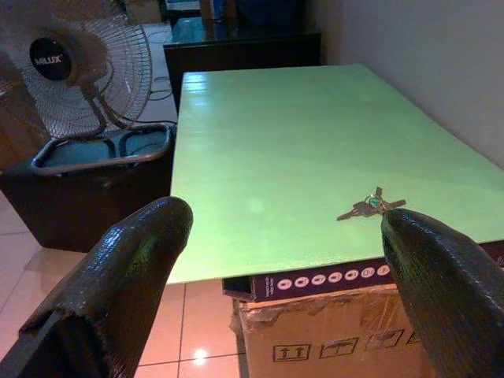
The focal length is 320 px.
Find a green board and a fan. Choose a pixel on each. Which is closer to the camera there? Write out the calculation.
Green board: at (282, 147), depth ~ 49.7 cm
Fan: at (79, 54), depth ~ 75.8 cm
Comparison: 49.7 < 75.8
Closer to the camera: green board
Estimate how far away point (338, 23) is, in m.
0.930
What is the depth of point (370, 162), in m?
0.459
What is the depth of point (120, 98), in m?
0.878
